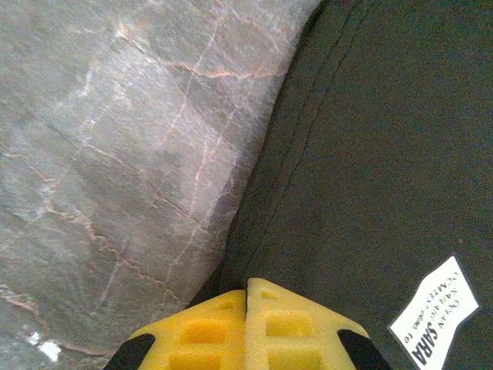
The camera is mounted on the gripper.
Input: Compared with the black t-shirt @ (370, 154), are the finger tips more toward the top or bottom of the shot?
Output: bottom
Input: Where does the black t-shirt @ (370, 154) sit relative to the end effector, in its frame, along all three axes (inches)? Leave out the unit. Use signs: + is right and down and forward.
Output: [+2.0, -1.2, +1.8]
